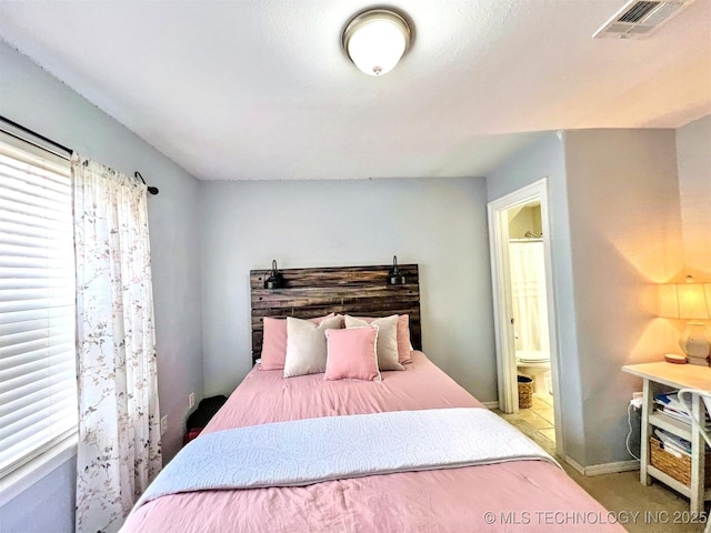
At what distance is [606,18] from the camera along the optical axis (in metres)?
1.17

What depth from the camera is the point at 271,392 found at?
203cm

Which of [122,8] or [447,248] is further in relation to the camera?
[447,248]

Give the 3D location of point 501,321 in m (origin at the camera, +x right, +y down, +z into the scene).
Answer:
(1.45, 0.55, 3.02)

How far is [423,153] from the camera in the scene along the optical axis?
251 centimetres

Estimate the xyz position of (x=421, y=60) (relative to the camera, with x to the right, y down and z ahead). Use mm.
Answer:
(295, -918, 1356)

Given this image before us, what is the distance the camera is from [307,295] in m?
2.98

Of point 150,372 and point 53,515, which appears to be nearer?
point 53,515

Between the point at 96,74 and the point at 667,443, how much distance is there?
12.2ft

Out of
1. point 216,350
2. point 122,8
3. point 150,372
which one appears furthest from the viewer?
point 216,350

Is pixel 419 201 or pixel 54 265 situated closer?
pixel 54 265

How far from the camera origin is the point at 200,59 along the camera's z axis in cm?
131

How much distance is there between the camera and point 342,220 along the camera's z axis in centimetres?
309

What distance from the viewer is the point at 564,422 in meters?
2.21

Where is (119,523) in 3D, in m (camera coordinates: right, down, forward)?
(-1.22, 1.33, 1.57)

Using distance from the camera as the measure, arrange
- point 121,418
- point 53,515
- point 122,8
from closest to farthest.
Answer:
point 122,8 → point 53,515 → point 121,418

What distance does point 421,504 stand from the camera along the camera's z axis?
99 centimetres

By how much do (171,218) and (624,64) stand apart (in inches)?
118

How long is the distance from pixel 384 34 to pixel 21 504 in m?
2.27

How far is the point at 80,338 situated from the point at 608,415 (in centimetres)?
321

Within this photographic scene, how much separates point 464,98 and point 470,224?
1702 mm

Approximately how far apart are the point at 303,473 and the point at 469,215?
9.22ft

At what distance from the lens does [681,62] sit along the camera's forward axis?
57.9 inches
